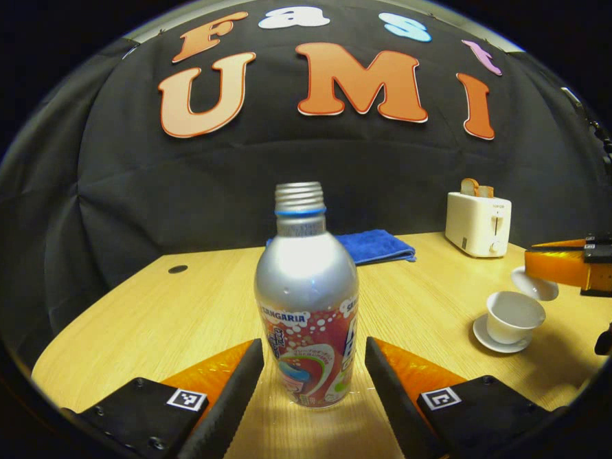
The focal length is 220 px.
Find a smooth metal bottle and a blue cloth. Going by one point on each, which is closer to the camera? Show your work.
Smooth metal bottle: pixel (307, 271), depth ~ 9.9 cm
Blue cloth: pixel (374, 247), depth ~ 47.9 cm
Comparison: 9.9 < 47.9
Closer: smooth metal bottle
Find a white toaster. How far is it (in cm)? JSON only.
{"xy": [478, 214], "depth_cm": 38.6}
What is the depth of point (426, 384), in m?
0.078
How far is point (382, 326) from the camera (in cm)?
24.1
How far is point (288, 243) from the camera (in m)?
0.105
